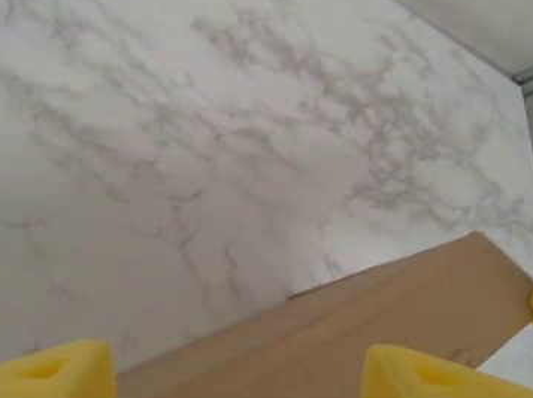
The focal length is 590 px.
Q: In image terms, is the brown cardboard box near x=359, y=330 left of the end effector?
A: No.
Q: Tool tip moves 4 cm along its heading. Still short of the brown cardboard box near x=359, y=330 afterwards?
A: Yes.
